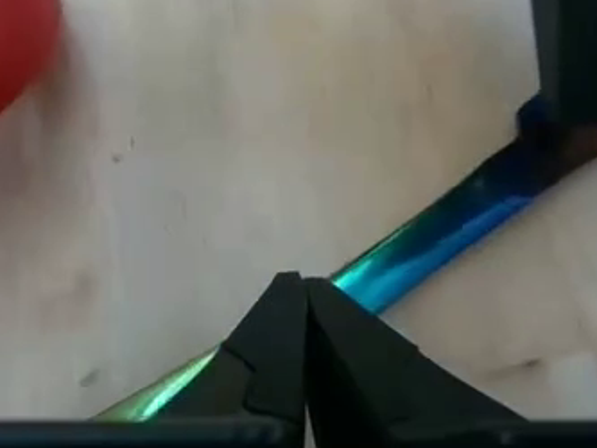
Query: how far away is point 171,160 from the camera in this shot
Result: 0.129 m from the camera.
Query: Would point 533,357 be farther from the viewpoint than point 189,34? (Y/N)
Result: N
Query: Tell me: point 465,27 or point 434,248, which is nearer the camera?
Result: The nearer one is point 434,248.
Query: Checking: how far is point 554,13 from point 189,34?
Result: Best guess: 0.083 m.
Query: Estimate the true distance between point 43,413 and point 171,160.
Result: Around 0.058 m, point to point.
Query: Say the depth of point 554,13.
Result: I'd say 0.122 m.
Query: what depth is point 43,413 at
Result: Its depth is about 0.106 m.
Query: How far off is point 434,248 from point 465,27?
Result: Roughly 0.061 m.
